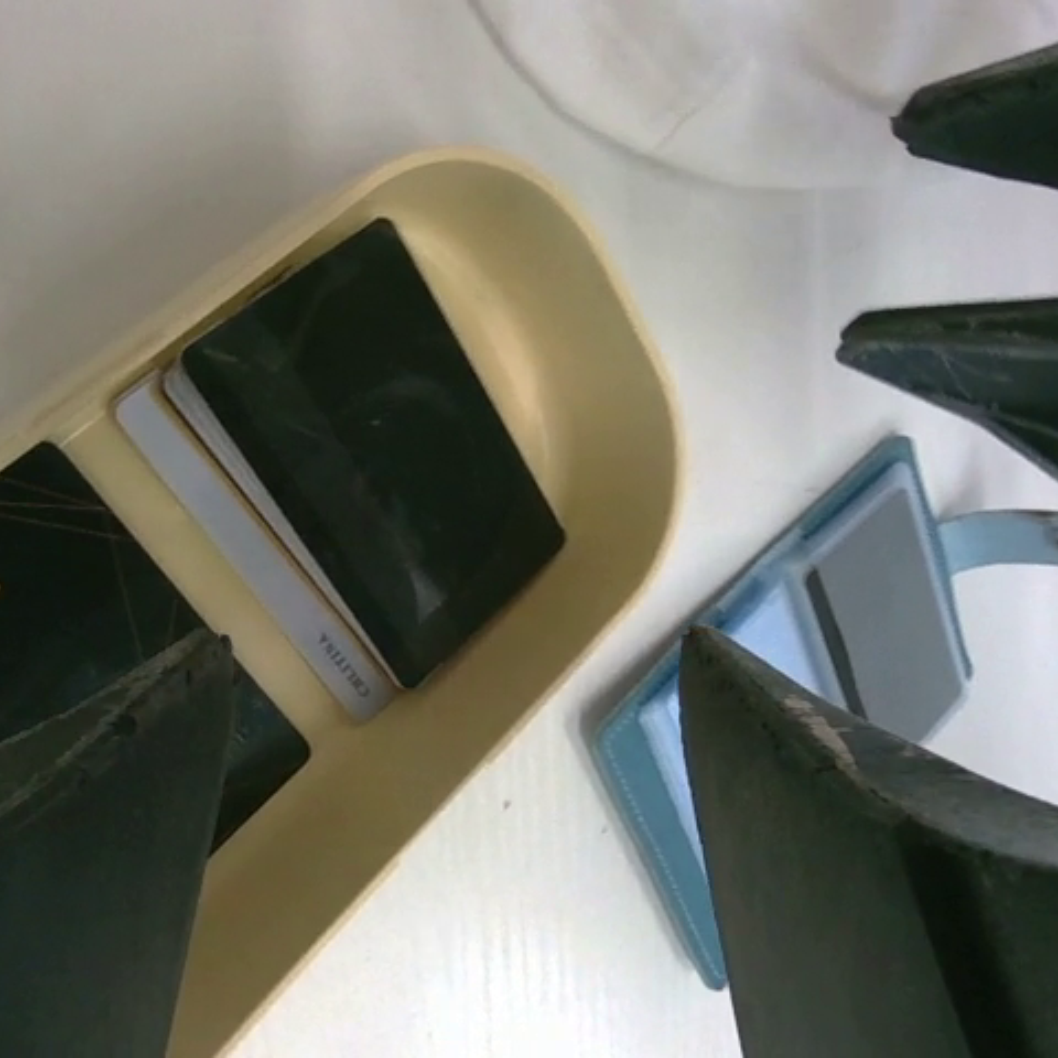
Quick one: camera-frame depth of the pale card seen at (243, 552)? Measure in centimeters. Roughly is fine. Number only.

19

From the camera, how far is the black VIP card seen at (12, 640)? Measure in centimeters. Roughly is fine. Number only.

17

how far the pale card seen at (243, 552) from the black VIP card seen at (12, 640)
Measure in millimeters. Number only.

45

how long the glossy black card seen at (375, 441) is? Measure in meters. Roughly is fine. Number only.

0.08

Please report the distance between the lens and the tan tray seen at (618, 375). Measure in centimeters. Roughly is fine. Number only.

21

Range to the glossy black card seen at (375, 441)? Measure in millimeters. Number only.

195

